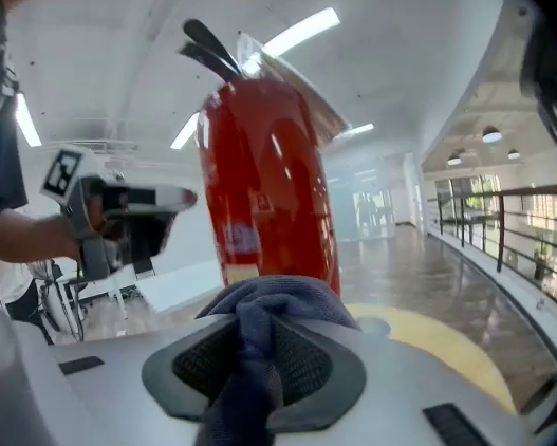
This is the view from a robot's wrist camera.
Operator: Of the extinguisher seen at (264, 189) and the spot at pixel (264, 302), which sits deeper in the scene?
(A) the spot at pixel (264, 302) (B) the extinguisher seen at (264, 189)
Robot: (B)
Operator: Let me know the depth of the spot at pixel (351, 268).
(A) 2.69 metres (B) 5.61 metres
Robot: (A)
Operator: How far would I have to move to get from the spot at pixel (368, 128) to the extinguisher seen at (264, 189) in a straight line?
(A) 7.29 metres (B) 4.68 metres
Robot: (B)
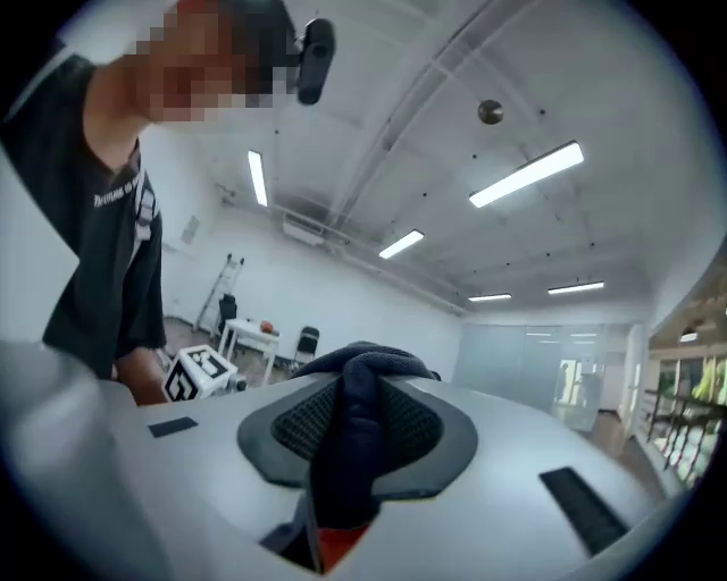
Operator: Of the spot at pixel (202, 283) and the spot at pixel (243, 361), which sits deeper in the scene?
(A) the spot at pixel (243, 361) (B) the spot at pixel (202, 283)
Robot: (B)
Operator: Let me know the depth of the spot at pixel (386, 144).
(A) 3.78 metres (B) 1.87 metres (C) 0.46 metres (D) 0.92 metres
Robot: (B)
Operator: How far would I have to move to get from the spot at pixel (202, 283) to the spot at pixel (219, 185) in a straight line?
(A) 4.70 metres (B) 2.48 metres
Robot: (B)
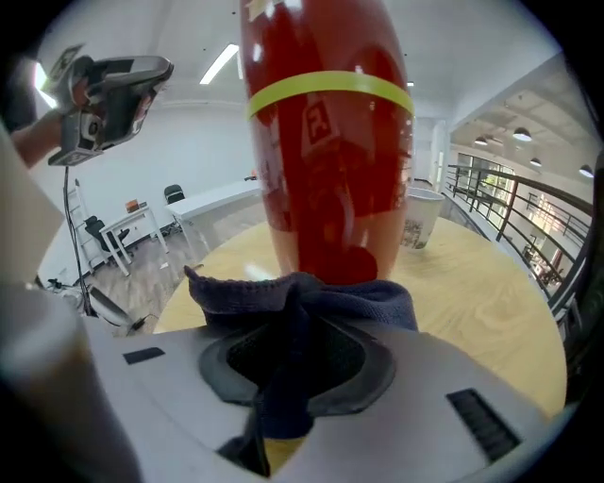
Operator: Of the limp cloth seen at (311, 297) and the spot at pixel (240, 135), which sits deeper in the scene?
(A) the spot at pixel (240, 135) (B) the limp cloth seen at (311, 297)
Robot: (A)
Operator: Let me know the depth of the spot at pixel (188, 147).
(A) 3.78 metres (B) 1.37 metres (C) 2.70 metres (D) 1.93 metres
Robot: (C)
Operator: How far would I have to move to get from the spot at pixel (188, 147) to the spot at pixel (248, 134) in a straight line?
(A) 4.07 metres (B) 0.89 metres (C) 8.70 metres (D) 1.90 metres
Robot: (D)
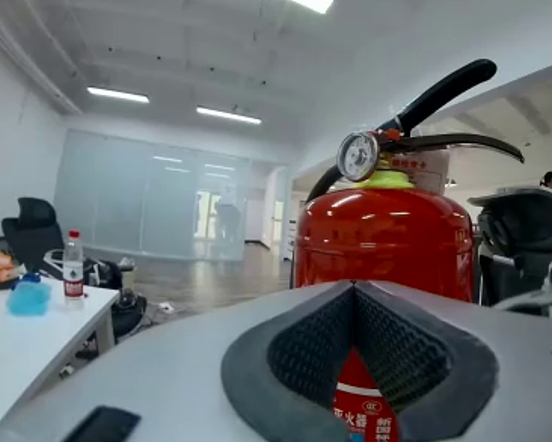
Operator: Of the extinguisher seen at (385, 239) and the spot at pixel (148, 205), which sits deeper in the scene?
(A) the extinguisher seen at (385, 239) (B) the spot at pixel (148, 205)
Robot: (B)
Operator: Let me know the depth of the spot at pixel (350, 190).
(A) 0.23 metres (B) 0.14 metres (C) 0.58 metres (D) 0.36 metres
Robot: (B)
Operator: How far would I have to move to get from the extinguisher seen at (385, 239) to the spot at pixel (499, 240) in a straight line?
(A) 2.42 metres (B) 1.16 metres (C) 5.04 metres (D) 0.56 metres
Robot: (D)
